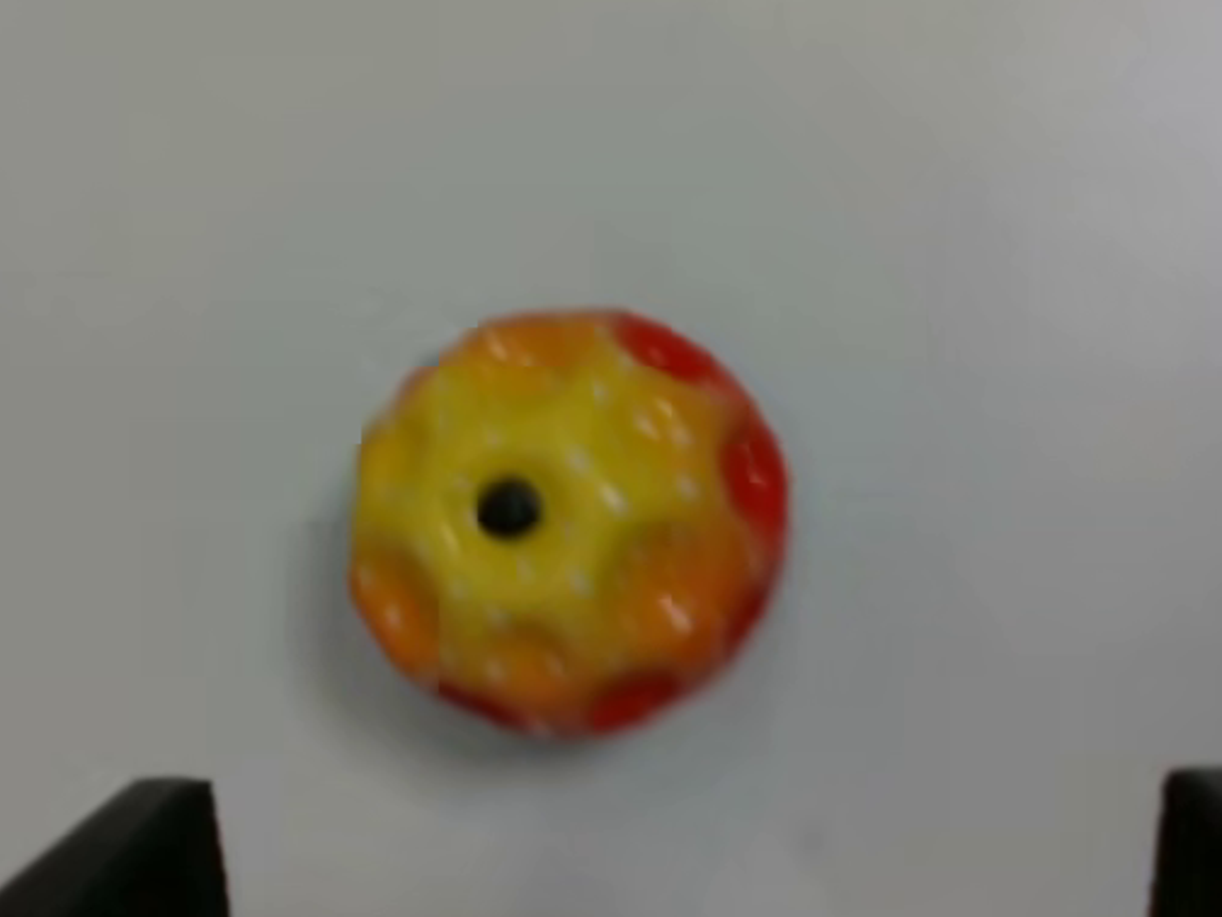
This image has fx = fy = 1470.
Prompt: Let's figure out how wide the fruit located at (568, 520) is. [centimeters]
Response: 6.3 centimeters

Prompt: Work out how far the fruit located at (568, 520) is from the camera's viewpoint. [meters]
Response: 0.201 meters

